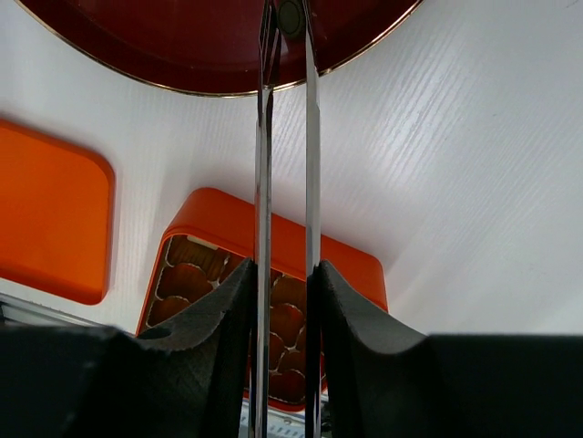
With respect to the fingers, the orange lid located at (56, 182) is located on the left.
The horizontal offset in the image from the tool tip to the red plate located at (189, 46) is 6.4 cm left.
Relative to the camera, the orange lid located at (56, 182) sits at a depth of 30.1 cm.
